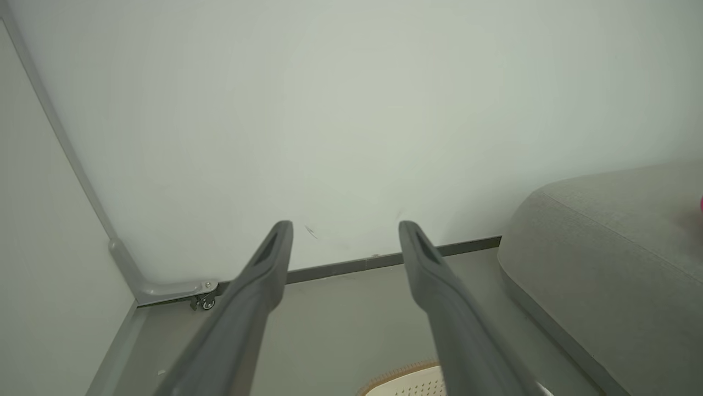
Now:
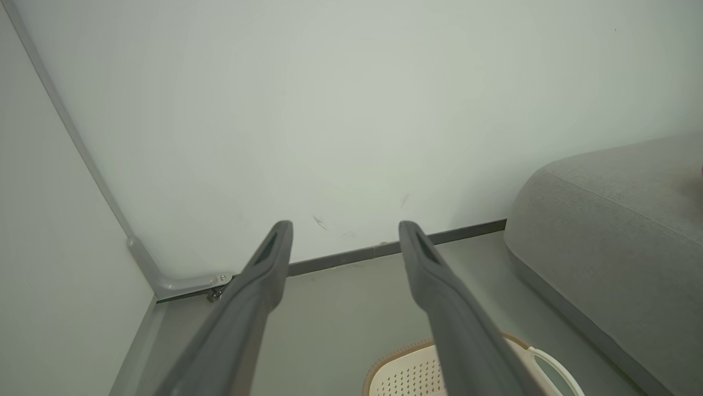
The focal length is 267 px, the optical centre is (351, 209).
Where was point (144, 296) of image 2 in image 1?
[123, 300]
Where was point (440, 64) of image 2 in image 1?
[443, 79]
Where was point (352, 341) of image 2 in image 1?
[340, 358]
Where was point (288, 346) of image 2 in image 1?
[273, 361]
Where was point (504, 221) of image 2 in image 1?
[498, 238]
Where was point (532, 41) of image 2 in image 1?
[534, 62]
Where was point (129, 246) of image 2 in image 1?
[111, 248]
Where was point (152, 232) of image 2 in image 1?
[137, 234]
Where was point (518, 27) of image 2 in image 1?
[521, 47]
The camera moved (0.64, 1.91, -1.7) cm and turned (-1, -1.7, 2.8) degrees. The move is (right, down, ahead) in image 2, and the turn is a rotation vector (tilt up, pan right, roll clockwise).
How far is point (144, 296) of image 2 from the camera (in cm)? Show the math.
Match in image 1: (123, 300)
Lens distortion: too large to triangulate
Estimated depth ~ 70.5 cm
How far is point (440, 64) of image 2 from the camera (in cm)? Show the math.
Match in image 1: (443, 79)
Lens distortion: small
Without the rotation = (443, 79) rotated by (1, 1.7, -2.8) degrees = (446, 67)
Parallax in x = 446 - 440 = 6 px, too small to triangulate
Estimated depth ~ 66.9 cm
